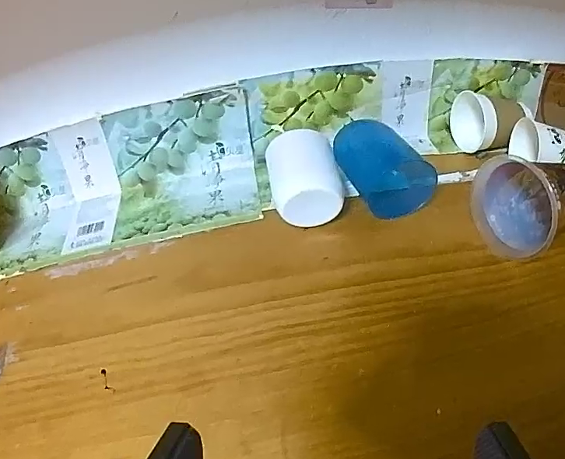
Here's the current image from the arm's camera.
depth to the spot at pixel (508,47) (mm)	493
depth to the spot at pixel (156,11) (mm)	427
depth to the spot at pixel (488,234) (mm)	393
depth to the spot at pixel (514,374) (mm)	290
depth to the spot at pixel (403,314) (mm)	346
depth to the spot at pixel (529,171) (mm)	350
